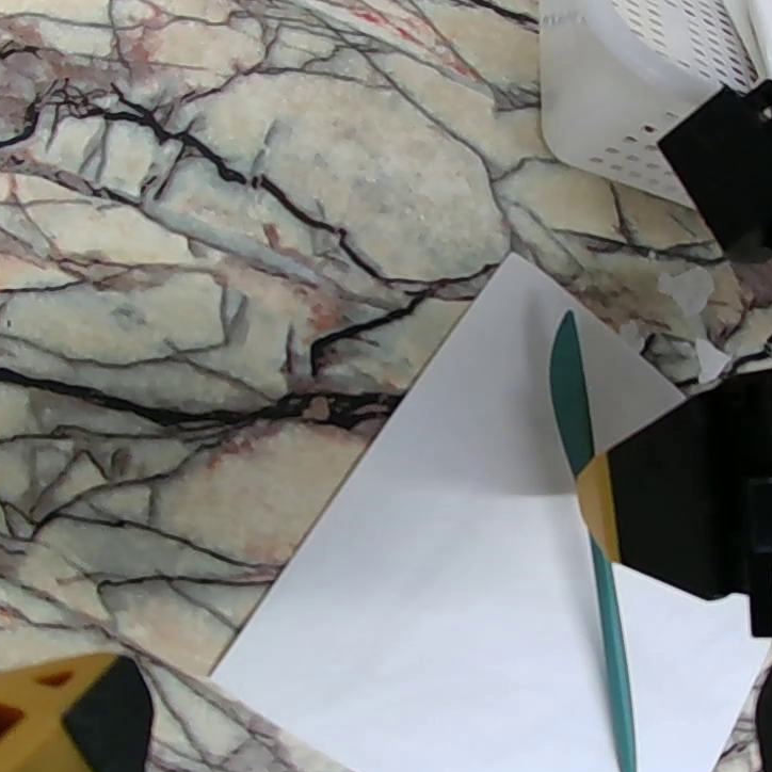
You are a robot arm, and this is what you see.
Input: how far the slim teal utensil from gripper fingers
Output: I'd put it at 7.8 inches.
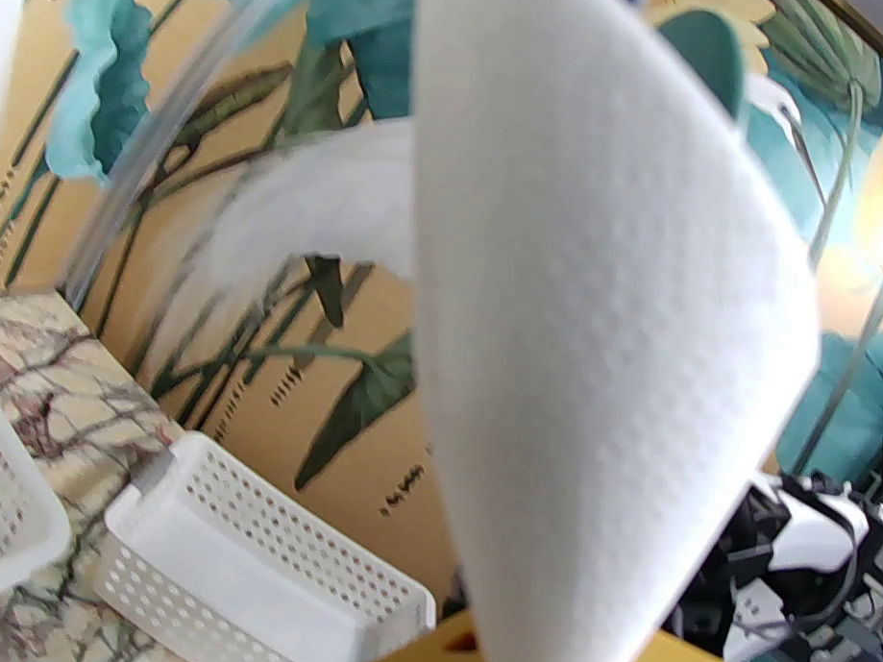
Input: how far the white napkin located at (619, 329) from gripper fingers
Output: I'd put it at 2.5 inches.
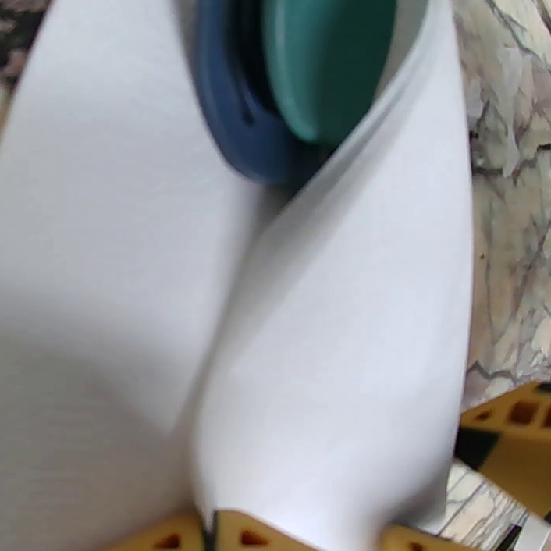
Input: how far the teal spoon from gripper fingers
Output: I'd put it at 3.6 inches.
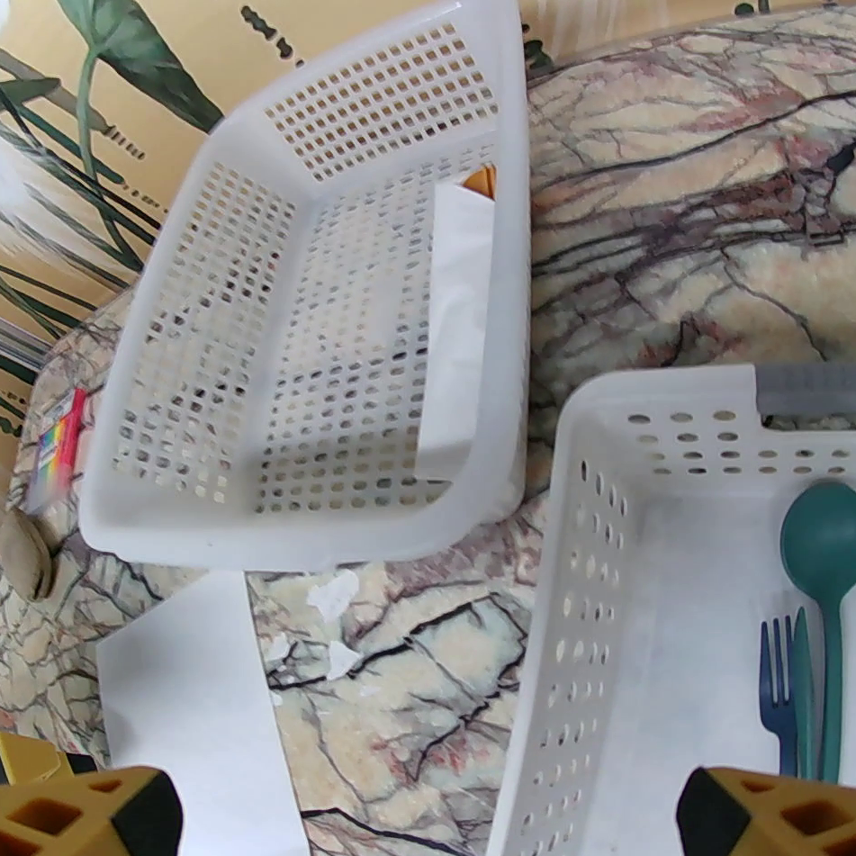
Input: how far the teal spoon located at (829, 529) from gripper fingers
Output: I'd put it at 7.1 inches.
